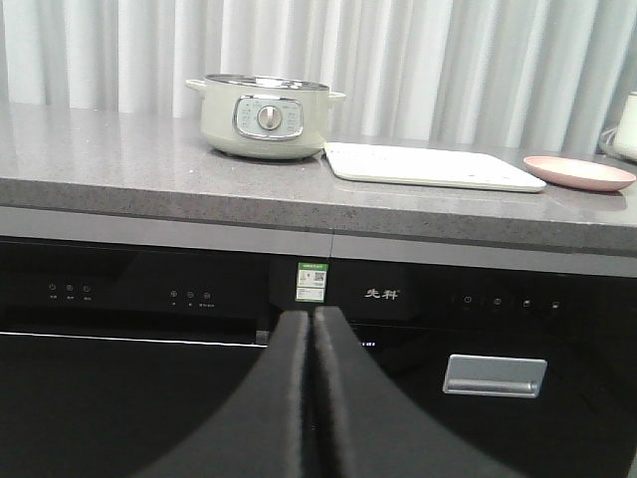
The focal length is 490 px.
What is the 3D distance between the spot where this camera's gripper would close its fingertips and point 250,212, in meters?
0.573

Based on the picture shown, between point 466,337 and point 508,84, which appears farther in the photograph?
point 508,84

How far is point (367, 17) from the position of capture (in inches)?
48.09

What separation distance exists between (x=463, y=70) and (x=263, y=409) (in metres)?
1.316

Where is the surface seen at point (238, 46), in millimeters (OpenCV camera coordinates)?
(-171, -430, 1234)

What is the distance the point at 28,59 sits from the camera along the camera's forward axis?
1214mm

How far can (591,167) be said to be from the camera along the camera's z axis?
1.007 metres

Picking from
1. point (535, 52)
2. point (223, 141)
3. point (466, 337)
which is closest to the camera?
point (466, 337)

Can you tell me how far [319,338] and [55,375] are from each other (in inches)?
30.96

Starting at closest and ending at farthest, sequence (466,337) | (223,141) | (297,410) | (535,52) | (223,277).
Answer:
(297,410) → (223,277) → (466,337) → (223,141) → (535,52)

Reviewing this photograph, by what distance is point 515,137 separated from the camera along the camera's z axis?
1.305 metres

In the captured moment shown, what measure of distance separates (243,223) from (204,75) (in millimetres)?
717

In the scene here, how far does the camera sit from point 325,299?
75.0cm

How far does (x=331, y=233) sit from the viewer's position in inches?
27.87

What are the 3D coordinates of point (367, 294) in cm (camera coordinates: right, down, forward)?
(9.2, 11.4, 75.0)

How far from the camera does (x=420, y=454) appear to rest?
6.3 centimetres

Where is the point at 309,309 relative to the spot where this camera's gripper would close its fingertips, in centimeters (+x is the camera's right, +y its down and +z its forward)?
(0.3, 10.7, 63.2)

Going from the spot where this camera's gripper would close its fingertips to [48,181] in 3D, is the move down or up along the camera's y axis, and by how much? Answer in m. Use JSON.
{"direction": "up", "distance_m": 0.080}

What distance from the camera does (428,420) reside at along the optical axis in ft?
0.240

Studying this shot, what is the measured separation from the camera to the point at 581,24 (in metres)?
1.222

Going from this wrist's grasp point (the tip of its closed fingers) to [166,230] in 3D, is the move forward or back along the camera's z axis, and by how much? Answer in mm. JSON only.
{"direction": "forward", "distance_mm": 576}

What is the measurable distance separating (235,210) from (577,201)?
21.86 inches

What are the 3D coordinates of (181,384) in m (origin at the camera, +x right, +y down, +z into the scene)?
(-0.196, 0.259, 0.776)

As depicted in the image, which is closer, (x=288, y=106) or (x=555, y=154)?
(x=288, y=106)

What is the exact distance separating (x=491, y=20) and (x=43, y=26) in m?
1.084

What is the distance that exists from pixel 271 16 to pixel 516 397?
38.98 inches

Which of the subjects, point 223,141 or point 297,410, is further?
point 223,141
